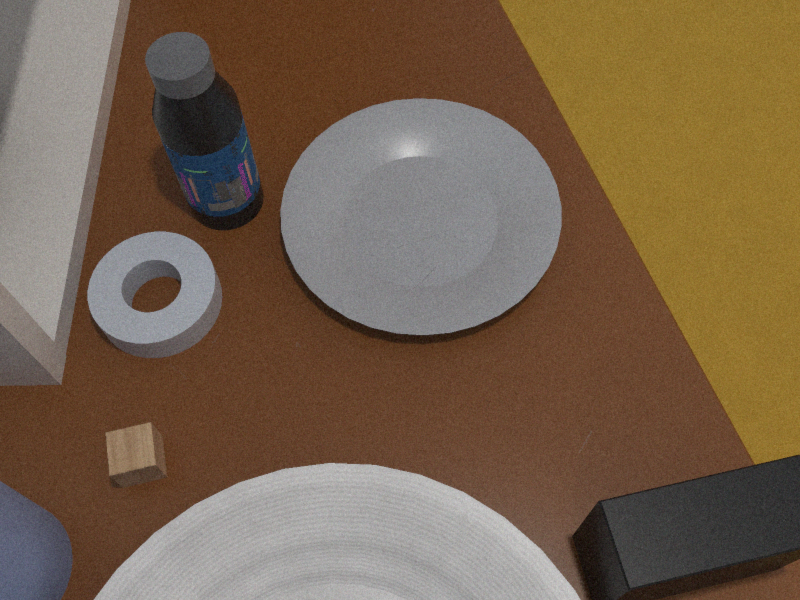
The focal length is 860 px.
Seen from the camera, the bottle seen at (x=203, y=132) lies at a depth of 42.2 centimetres.
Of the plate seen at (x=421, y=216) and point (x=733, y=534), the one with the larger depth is the plate seen at (x=421, y=216).
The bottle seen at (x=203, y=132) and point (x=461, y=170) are 15.9 centimetres apart.
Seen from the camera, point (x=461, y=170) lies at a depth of 51.0 centimetres.
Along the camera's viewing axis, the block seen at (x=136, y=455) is 41.4 centimetres out.
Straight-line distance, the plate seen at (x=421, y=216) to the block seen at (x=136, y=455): 20.3 centimetres.
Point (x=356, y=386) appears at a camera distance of 45.2 centimetres.
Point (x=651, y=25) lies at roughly 154.1 centimetres from the camera.
